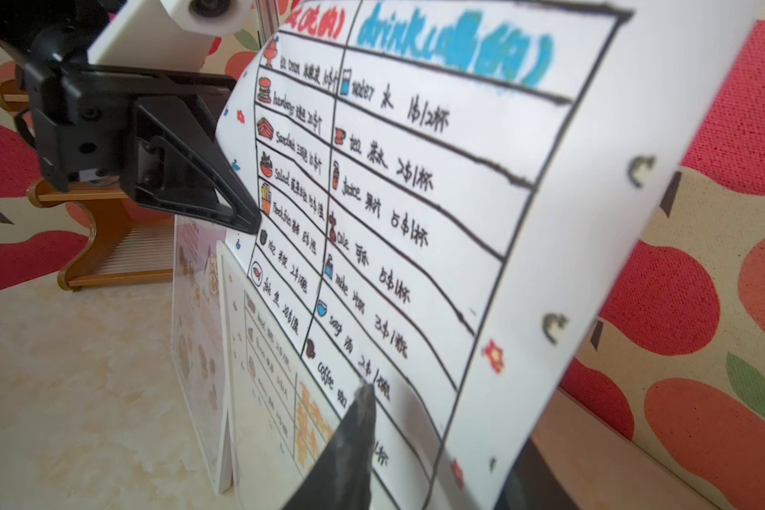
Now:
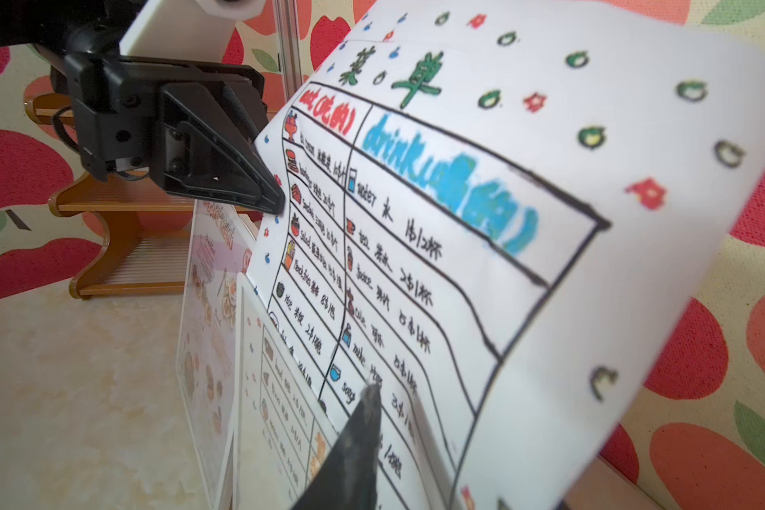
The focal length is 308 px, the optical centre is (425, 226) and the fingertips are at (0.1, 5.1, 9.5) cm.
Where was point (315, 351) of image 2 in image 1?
[301, 290]
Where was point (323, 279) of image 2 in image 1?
[303, 215]
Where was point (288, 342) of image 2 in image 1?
[272, 289]
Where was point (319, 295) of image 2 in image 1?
[300, 233]
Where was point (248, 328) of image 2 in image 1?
[230, 285]
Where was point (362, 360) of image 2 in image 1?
[344, 289]
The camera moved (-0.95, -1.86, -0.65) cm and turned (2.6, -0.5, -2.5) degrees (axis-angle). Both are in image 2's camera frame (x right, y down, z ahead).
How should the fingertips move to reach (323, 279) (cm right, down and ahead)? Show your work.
Match in image 1: (303, 215)
Lens distortion: small, but non-square pixels can throw off triangulation
Estimated depth: about 15.1 cm
Right of the camera: about -5.0 cm
Down from the camera: about 2.4 cm
From the fingertips = (right, down, depth) - fingertips = (-5.0, 2.4, 15.1) - (0.1, 5.1, 9.5) = (-5.1, -2.7, 5.6) cm
If I closed now, would that point be between the fingertips? no
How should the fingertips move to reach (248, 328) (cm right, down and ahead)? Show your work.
Match in image 1: (230, 285)
Lens distortion: small, but non-square pixels can throw off triangulation
Estimated depth: about 22.1 cm
Right of the camera: about -12.8 cm
Down from the camera: about 6.8 cm
From the fingertips = (right, down, depth) - fingertips = (-12.8, 6.8, 22.1) - (0.1, 5.1, 9.5) = (-12.9, 1.7, 12.6) cm
If I closed now, would that point be between the fingertips? no
